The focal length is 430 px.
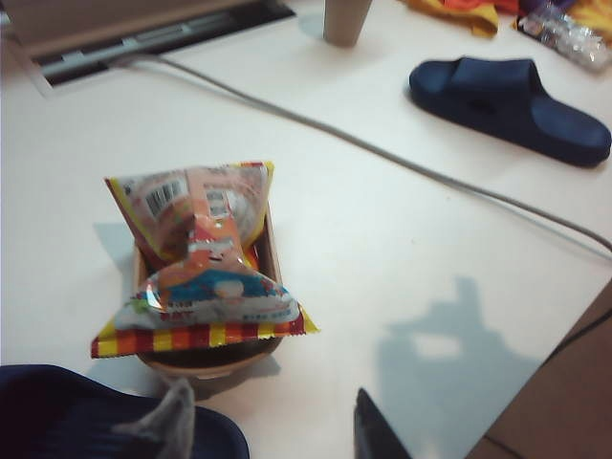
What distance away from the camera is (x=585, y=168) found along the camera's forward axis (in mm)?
582

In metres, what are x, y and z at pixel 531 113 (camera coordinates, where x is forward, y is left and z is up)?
(0.554, -0.275, 0.149)

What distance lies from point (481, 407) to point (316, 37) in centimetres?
55.0

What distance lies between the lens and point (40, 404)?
0.969 feet

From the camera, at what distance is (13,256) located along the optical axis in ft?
1.252

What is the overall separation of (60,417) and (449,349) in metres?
0.312

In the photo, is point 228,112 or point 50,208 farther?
point 228,112

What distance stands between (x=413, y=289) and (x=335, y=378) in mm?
122

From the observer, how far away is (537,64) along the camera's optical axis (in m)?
0.724

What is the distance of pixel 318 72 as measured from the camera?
0.613 meters

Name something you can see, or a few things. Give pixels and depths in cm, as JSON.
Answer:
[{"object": "box", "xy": [206, 361], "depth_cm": 30.7}, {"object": "bag", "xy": [206, 269], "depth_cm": 27.8}]

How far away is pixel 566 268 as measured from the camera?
1.559 feet

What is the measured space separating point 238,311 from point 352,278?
161mm

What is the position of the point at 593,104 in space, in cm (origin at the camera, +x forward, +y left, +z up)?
(67.8, -43.5, 19.6)

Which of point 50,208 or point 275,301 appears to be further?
point 50,208

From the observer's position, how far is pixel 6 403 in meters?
0.294

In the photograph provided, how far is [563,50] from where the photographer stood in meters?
0.756

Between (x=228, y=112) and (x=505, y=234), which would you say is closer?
(x=505, y=234)
